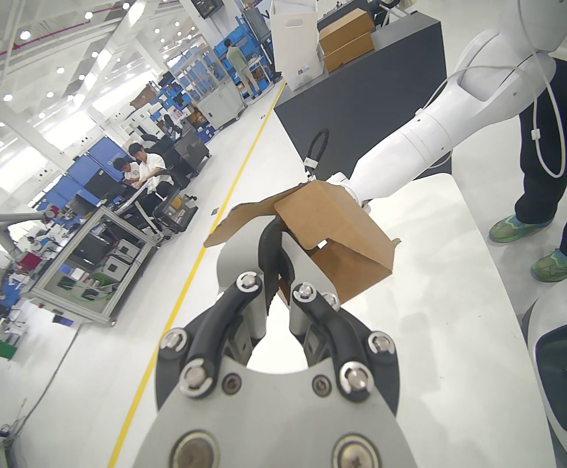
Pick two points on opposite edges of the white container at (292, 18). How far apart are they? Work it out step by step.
Actual size ≈ 20.0 cm
Edges: (272, 36), (318, 33)
Size in the image = √((318 - 272)² + (36 - 33)²) = 46 px
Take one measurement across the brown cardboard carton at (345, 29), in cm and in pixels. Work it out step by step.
Actual size ≈ 21.0 cm
Edges: (320, 43), (369, 16)
Size in the image = √((369 - 320)² + (43 - 16)²) = 56 px
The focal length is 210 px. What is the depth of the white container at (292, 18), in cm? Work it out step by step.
Distance = focal length · actual size / size in the image = 210 · 20.0 / 46 = 91.3 cm
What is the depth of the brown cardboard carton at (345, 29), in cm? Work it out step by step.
Distance = focal length · actual size / size in the image = 210 · 21.0 / 56 = 78.8 cm
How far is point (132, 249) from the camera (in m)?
2.792
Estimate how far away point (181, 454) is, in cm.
4.8
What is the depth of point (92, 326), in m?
2.748
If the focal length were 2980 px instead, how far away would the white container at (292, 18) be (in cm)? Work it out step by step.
Distance = focal length · actual size / size in the image = 2980 · 20.0 / 46 = 1295.7 cm
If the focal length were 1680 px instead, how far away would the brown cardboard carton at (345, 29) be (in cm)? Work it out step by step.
Distance = focal length · actual size / size in the image = 1680 · 21.0 / 56 = 630.0 cm
